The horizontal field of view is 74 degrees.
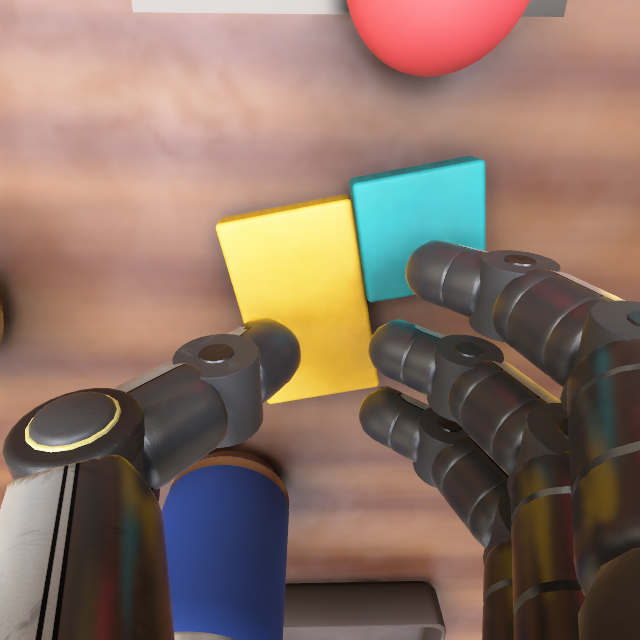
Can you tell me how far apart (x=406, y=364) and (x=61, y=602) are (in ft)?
0.35

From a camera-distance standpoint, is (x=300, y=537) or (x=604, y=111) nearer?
(x=604, y=111)

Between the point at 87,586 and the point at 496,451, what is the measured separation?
0.312 ft

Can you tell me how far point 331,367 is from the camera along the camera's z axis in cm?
19.7

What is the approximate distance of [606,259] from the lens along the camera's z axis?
19.0 centimetres

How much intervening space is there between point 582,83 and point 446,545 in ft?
0.86

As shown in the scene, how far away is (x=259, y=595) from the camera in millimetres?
169

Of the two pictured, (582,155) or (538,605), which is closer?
(538,605)

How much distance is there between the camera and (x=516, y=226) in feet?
0.60

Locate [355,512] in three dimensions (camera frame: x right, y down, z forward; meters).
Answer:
(0.022, 0.118, 0.259)

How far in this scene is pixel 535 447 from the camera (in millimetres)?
99

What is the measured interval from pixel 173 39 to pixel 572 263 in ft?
0.61

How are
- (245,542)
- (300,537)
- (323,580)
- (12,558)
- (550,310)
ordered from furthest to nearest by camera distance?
1. (323,580)
2. (300,537)
3. (245,542)
4. (550,310)
5. (12,558)

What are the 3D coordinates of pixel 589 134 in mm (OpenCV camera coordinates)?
(106, -73, 167)

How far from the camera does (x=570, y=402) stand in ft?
0.26

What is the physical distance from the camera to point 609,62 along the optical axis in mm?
156

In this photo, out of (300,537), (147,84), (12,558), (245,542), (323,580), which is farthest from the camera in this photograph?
(323,580)

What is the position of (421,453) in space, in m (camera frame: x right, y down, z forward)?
(0.036, 0.047, 0.150)

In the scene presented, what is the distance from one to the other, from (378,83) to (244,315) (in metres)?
0.10

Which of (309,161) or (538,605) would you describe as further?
(309,161)

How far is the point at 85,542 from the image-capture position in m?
0.07

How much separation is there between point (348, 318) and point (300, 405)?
0.205ft

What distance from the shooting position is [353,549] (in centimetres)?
27.5
